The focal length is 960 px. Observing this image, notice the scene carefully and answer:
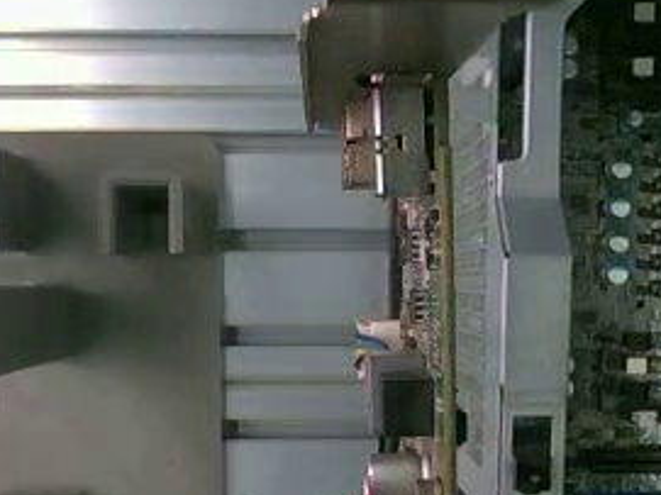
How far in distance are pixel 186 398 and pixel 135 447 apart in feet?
0.10

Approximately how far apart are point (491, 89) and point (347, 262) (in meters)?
0.16

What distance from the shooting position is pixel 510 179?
25.3 centimetres

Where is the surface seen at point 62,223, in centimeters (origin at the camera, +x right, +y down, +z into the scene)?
(-11.0, -0.9, 40.0)

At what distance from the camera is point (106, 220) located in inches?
14.21

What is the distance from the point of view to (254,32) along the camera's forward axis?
1.338 feet

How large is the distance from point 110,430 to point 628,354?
0.698 ft

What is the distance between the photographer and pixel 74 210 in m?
0.40

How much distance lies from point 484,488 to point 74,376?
207 mm

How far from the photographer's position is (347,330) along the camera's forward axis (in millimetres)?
404

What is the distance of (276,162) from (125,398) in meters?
0.12

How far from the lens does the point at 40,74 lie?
0.41 m

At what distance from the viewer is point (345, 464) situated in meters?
0.40

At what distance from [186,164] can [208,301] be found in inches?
2.22

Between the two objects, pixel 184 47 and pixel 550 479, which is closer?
pixel 550 479

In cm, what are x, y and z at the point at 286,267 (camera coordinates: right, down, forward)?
(-1.8, 0.9, 40.5)

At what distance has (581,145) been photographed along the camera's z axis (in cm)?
39.0

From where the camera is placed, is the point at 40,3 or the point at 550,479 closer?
the point at 550,479

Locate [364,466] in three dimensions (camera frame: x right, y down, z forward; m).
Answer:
(0.015, 0.093, 0.401)

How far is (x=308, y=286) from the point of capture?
0.41m
